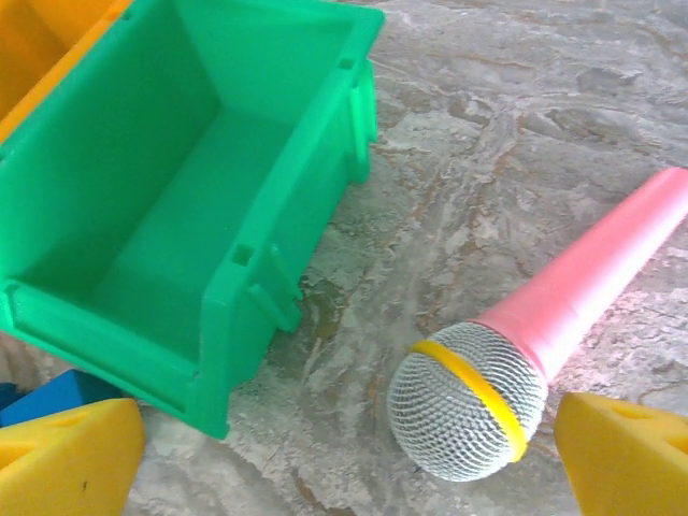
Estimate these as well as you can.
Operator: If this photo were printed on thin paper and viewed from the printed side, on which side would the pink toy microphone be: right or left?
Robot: right
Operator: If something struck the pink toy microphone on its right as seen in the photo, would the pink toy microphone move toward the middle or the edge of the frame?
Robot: the middle
